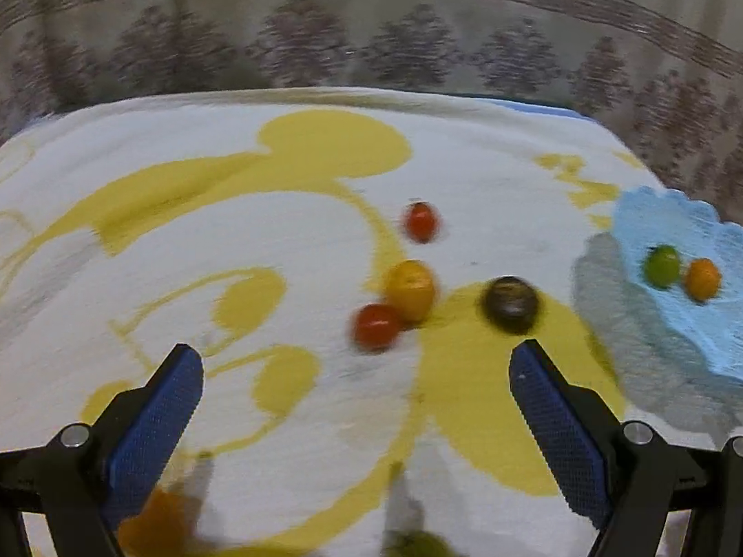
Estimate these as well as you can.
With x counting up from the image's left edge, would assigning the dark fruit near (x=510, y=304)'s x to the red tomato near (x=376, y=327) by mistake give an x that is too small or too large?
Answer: too large
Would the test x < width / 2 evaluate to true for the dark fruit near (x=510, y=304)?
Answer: no
